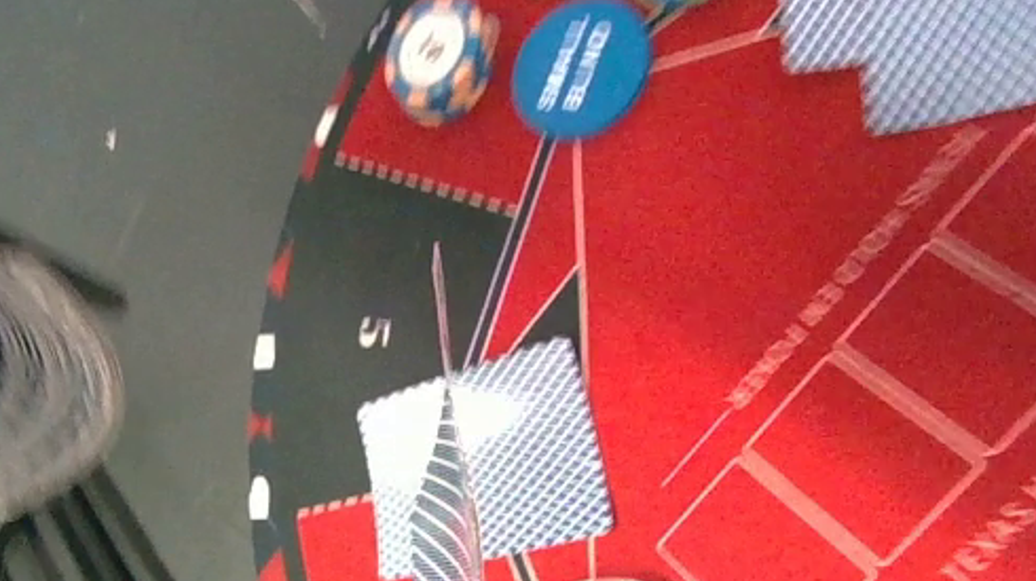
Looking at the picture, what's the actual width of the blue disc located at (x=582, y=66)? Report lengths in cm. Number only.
5.0
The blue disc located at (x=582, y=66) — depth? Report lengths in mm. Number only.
272
